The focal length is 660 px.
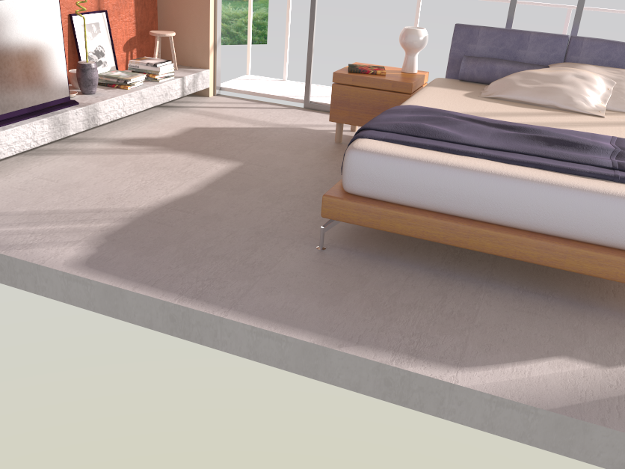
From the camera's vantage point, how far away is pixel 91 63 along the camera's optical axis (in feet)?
16.6

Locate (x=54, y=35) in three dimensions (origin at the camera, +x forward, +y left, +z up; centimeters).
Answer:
(456, 179, 138)

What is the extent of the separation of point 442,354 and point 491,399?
0.93 feet

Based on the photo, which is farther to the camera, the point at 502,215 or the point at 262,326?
the point at 502,215

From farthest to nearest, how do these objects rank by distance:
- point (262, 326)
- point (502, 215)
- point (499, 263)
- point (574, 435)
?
1. point (499, 263)
2. point (502, 215)
3. point (262, 326)
4. point (574, 435)

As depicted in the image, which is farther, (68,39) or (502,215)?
(68,39)

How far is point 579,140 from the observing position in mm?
3434

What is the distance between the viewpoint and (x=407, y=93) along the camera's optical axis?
4974mm

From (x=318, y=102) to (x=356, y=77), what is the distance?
129cm

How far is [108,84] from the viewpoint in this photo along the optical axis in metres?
5.45

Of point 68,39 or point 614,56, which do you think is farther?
point 68,39

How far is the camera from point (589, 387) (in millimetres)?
2582

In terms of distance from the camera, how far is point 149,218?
374 cm

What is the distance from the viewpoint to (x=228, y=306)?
9.62 feet

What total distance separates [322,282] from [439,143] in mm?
959

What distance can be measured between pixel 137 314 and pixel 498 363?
159 centimetres

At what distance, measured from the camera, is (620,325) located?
3.04m

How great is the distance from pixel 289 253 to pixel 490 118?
5.12 feet

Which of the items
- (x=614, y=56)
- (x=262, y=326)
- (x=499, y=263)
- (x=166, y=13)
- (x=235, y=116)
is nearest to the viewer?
(x=262, y=326)

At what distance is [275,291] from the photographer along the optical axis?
10.1 ft

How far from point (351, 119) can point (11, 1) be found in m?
2.52

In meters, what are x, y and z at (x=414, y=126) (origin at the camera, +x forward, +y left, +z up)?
(3.59, -0.55, 0.58)

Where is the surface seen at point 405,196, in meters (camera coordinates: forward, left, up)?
(3.30, -0.46, 0.19)
